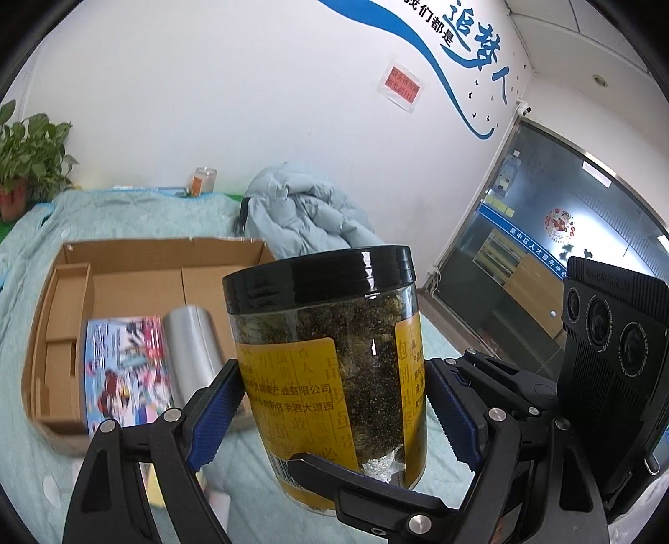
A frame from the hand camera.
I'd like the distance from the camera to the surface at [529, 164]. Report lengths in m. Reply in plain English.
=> Looks like 1.76 m.
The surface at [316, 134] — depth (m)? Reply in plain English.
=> Around 1.02 m.
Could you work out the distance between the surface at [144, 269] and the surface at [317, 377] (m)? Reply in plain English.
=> My estimate is 0.54 m.
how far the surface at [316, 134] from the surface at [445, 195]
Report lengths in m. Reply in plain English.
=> About 1.35 m apart.
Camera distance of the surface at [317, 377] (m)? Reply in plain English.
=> It's about 0.08 m away.
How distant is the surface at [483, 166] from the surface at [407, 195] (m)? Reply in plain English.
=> Around 1.08 m.
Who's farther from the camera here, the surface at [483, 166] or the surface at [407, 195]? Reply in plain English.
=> the surface at [483, 166]
